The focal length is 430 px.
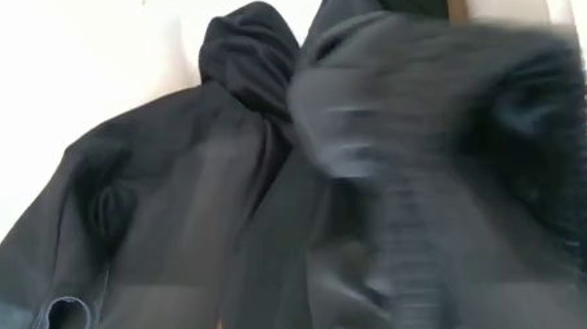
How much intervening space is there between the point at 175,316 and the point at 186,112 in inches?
8.79

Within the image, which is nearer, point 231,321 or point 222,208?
point 231,321

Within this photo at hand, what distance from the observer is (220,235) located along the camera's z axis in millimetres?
371

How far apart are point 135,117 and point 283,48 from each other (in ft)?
0.598

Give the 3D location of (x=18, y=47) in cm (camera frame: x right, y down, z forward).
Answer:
(-23.3, -9.9, 36.8)

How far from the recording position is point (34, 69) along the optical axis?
1.256 ft

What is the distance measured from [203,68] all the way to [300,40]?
120 mm

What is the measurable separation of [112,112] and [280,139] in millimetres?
177

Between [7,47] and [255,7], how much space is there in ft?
0.852

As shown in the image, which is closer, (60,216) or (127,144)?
(60,216)

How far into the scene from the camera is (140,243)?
360 mm

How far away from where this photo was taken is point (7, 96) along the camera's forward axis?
0.366 meters

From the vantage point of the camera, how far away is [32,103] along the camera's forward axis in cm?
38.5

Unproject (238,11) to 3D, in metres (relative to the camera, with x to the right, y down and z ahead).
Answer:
(-0.065, -0.182, 0.520)

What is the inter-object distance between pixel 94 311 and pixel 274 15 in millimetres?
364

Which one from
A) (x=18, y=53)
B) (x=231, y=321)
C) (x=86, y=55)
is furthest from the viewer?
(x=86, y=55)

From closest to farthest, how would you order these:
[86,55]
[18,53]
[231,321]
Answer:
1. [231,321]
2. [18,53]
3. [86,55]

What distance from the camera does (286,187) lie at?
0.399 meters

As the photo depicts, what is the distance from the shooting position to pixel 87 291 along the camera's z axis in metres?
0.314

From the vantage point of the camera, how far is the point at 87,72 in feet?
1.409

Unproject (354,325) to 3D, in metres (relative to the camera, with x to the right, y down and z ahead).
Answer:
(0.026, 0.068, 0.183)

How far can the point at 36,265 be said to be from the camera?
1.046ft
